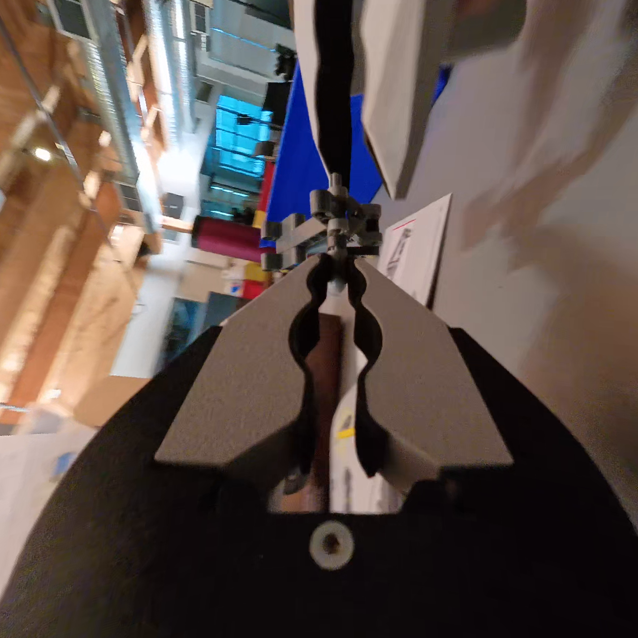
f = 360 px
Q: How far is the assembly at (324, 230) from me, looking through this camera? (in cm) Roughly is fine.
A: It's about 14 centimetres away.
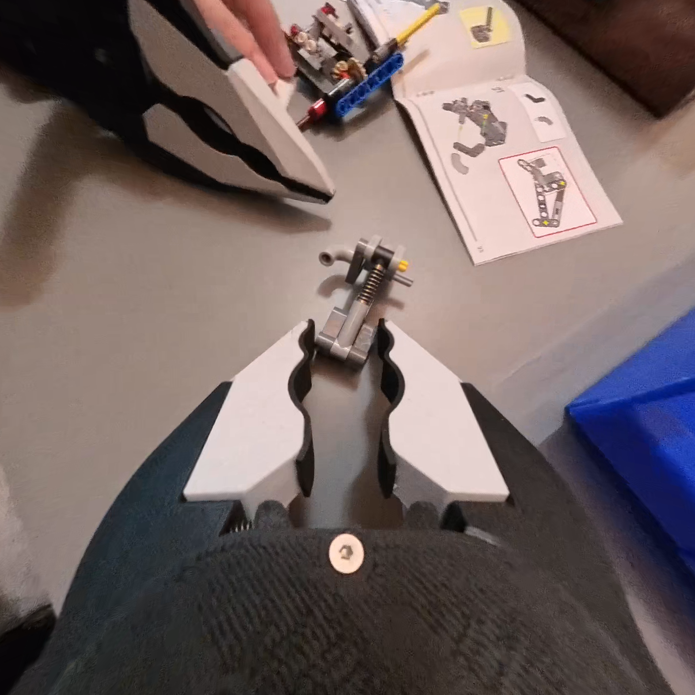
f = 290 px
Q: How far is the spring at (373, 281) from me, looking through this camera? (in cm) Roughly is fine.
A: It's about 13 centimetres away.
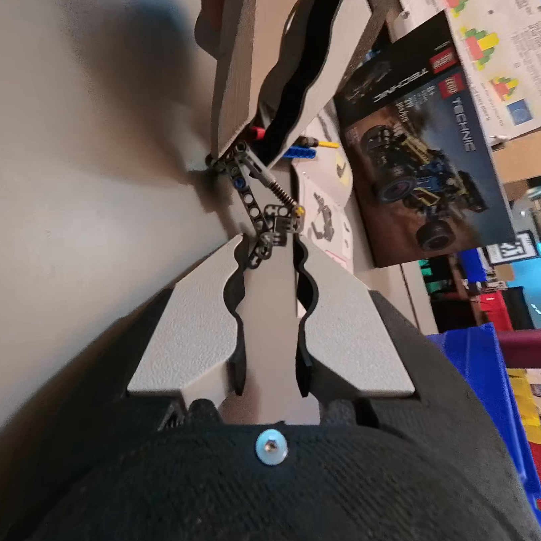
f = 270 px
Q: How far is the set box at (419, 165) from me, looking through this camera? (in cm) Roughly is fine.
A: It's about 31 centimetres away.
